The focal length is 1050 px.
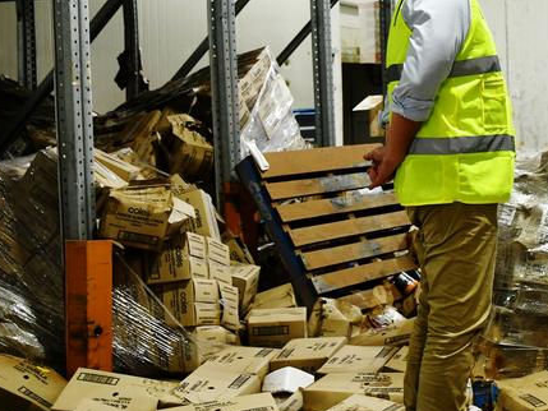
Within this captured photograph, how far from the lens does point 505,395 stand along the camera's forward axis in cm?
412

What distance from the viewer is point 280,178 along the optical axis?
6.04 meters

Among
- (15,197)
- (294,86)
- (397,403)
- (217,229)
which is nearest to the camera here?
(397,403)

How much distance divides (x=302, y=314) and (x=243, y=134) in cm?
166

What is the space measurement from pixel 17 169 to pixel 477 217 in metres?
2.49

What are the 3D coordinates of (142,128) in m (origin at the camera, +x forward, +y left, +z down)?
(6.36, 0.78, -0.47)

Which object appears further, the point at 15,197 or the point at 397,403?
the point at 15,197

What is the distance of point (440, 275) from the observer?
125 inches

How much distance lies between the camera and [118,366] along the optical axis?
4.70 m

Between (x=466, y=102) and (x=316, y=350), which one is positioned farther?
(x=316, y=350)

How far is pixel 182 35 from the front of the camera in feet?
37.2

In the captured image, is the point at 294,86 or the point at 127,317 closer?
the point at 127,317

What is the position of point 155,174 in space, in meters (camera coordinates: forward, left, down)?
(5.42, 0.60, -0.16)

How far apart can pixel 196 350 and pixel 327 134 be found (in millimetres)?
3116

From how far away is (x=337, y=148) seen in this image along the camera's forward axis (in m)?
6.49

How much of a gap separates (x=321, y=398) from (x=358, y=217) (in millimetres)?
2465

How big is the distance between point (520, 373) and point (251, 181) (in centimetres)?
204

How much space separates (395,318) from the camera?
5828 mm

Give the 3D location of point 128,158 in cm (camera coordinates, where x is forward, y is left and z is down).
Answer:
(559, 76, -25)

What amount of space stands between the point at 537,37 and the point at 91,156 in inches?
507

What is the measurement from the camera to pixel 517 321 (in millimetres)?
4539

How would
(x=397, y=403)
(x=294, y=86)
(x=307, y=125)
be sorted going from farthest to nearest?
(x=294, y=86), (x=307, y=125), (x=397, y=403)

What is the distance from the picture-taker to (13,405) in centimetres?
416
